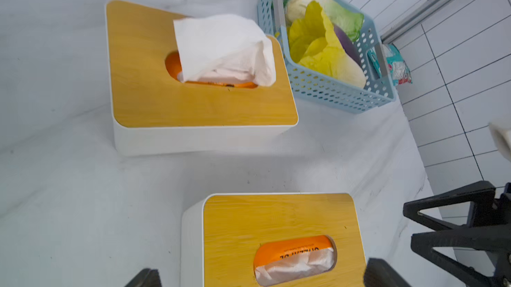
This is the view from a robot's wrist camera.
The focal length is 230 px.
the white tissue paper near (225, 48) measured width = 6.3 cm
